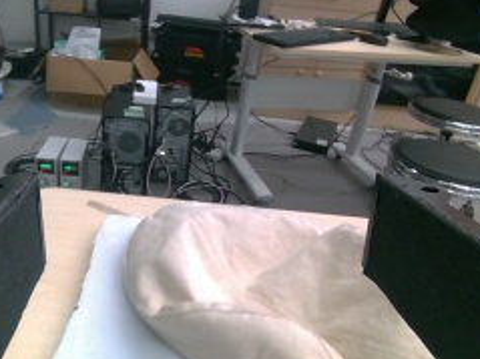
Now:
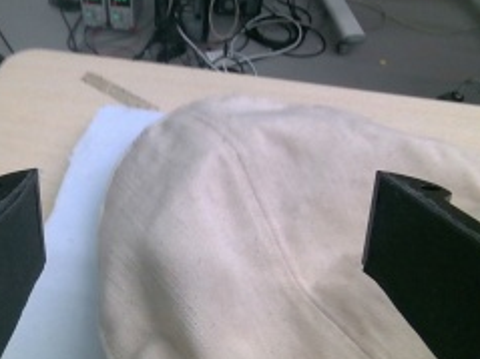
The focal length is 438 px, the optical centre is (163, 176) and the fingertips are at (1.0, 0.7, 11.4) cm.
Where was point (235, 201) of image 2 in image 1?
[200, 245]
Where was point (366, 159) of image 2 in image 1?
[263, 225]
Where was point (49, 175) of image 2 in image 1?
[78, 257]
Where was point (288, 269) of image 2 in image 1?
[231, 280]
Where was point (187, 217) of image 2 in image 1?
[179, 248]
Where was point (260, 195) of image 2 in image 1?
[212, 243]
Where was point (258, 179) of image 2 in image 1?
[210, 235]
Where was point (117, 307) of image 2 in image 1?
[147, 292]
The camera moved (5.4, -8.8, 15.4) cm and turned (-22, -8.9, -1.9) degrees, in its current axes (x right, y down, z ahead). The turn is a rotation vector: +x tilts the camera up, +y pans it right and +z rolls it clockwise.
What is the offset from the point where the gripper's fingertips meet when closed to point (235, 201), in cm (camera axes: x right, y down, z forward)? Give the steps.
In image 1: (200, 245)
Lens distortion: small
Corrected for the turn = (200, 245) rotated by (22, 8.9, 1.9) degrees = (272, 76)
Parallax in y = 76 − 201 = -125 px
Pixels from centre = 76 − 176 = -100 px
Depth = (focal length × move down − pixels from centre × move ahead) ÷ parallax = (438 × (-8.8) − (-100) × 15.4) ÷ (-125) = (-3854.4 − (-1540)) ÷ (-125) = -2314.4 ÷ (-125) = 18.5 cm
Right of the camera = (x − centre x) × depth ÷ focal length = (235 − 163) × 18.5 ÷ 438 = 3.0 cm
Down from the camera = (y − centre y) × depth ÷ focal length = (201 − 176) × 18.5 ÷ 438 = 1.1 cm
Offset = (right, down, depth) − fingertips = (3.0, 1.1, 18.5) − (1.0, 0.7, 11.4) = (2.0, 0.4, 7.1) cm
Would closing now pinch that exact spot? no
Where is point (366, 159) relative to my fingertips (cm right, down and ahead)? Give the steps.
In image 1: (263, 225)
Lens distortion: small
Corrected for the turn = (263, 225) rotated by (22, 8.9, 1.9) degrees = (344, 56)
Parallax in y = 56 − 159 = -103 px
Pixels from centre = 56 − 176 = -120 px
Depth = (focal length × move down − pixels from centre × move ahead) ÷ parallax = (438 × (-8.8) − (-120) × 15.4) ÷ (-103) = (-3854.4 − (-1848)) ÷ (-103) = -2006.4 ÷ (-103) = 19.5 cm
Right of the camera = (x − centre x) × depth ÷ focal length = (366 − 163) × 19.5 ÷ 438 = 9.0 cm
Down from the camera = (y − centre y) × depth ÷ focal length = (159 − 176) × 19.5 ÷ 438 = -0.8 cm
Offset = (right, down, depth) − fingertips = (9.0, -0.8, 19.5) − (1.0, 0.7, 11.4) = (8.0, -1.5, 8.1) cm
Would closing now pinch that exact spot? no
